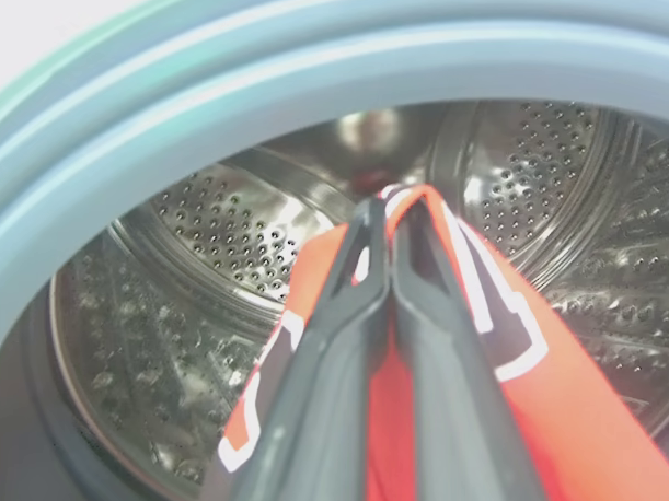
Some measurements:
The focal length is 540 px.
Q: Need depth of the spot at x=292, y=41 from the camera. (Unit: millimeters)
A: Estimated at 102 mm.
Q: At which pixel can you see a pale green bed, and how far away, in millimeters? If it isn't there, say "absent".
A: absent
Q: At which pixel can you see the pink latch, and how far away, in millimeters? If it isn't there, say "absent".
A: absent
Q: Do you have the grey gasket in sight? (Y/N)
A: Y
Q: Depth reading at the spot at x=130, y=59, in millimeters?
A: Around 105 mm.
